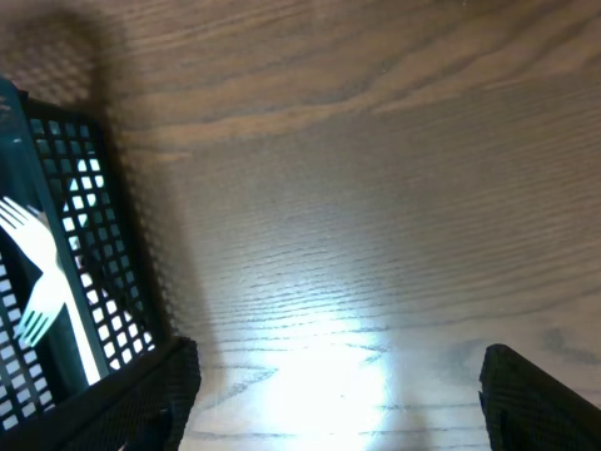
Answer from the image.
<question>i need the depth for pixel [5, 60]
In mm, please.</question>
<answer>The camera is 330 mm from pixel [5, 60].</answer>
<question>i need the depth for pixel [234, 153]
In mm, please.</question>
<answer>The camera is 308 mm from pixel [234, 153].</answer>
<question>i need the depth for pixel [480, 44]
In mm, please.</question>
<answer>The camera is 260 mm from pixel [480, 44].</answer>
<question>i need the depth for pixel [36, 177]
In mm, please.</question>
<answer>The camera is 247 mm from pixel [36, 177].</answer>
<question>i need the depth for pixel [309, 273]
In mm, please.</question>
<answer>The camera is 314 mm from pixel [309, 273].</answer>
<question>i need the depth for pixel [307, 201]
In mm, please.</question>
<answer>The camera is 304 mm from pixel [307, 201].</answer>
